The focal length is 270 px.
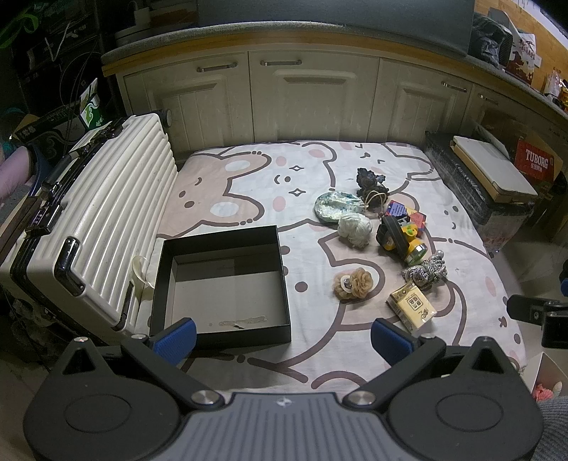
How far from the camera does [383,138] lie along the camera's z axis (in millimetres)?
739

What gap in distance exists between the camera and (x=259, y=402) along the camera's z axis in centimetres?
6.0

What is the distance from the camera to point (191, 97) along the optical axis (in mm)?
597

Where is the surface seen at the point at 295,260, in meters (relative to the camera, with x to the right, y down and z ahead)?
(0.022, 0.003, 0.470)

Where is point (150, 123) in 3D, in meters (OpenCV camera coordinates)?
(-0.296, -0.302, 0.482)

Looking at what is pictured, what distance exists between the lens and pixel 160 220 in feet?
1.840

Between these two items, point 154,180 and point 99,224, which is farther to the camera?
point 154,180

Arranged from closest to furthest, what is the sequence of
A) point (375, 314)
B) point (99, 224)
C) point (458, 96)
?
point (99, 224), point (375, 314), point (458, 96)

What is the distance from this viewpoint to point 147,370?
7.0 cm

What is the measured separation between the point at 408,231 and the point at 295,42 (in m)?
0.516

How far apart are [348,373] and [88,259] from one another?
0.406m

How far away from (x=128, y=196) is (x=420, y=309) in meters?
0.540

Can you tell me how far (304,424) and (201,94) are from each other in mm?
763

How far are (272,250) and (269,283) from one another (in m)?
0.060

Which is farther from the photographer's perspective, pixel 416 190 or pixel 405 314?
pixel 416 190

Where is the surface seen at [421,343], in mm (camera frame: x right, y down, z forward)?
(55, 34, 92)

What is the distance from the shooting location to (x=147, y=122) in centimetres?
47.3

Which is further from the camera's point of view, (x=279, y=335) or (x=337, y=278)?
(x=337, y=278)

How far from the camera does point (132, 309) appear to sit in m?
0.418

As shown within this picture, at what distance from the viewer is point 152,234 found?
0.527 m

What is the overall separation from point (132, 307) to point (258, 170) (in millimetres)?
438

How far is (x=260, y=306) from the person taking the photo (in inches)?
16.42

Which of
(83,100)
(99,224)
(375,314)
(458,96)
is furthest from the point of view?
(458,96)
